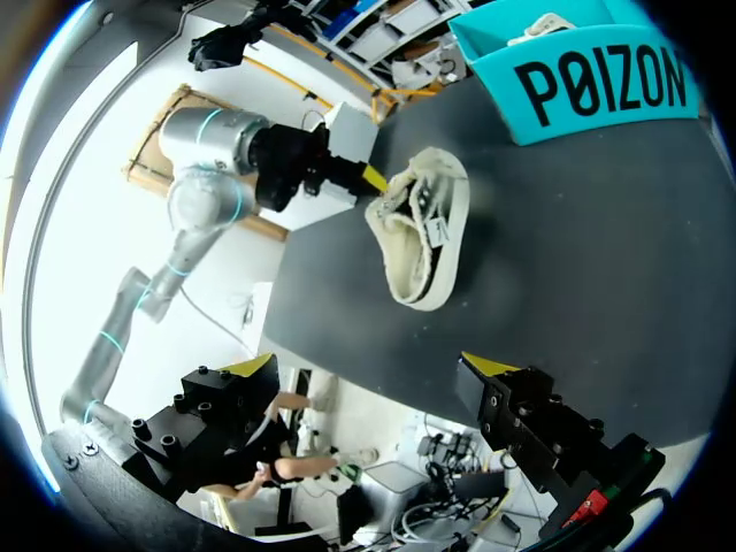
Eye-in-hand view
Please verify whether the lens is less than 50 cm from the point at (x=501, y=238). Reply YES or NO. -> YES
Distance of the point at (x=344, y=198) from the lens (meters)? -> 0.558 m
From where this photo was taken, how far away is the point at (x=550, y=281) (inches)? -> 8.3 in
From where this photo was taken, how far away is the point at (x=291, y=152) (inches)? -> 10.1 in
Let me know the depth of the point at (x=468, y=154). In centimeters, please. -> 35.3 cm
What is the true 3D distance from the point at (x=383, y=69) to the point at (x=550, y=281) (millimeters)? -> 2691 mm
